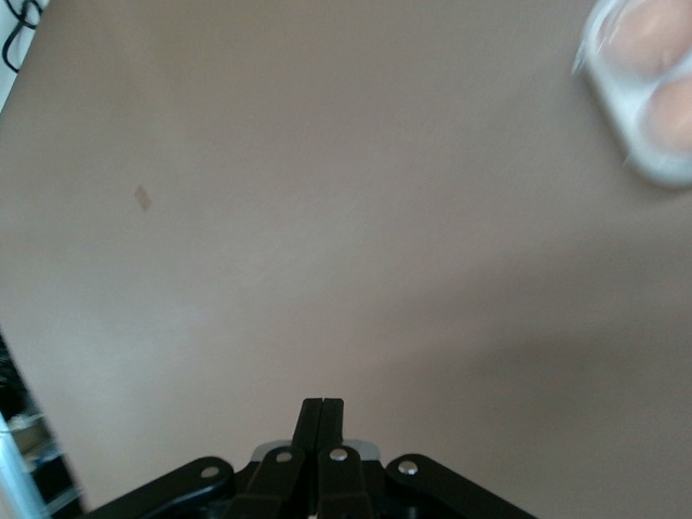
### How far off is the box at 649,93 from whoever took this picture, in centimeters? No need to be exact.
21 centimeters.

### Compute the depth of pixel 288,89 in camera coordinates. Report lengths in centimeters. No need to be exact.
36 centimeters.

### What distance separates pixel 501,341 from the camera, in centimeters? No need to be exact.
32 centimeters.

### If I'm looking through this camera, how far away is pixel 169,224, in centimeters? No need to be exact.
50 centimeters.

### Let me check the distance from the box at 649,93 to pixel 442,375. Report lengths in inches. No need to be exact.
10 inches.

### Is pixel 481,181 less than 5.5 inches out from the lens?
No.

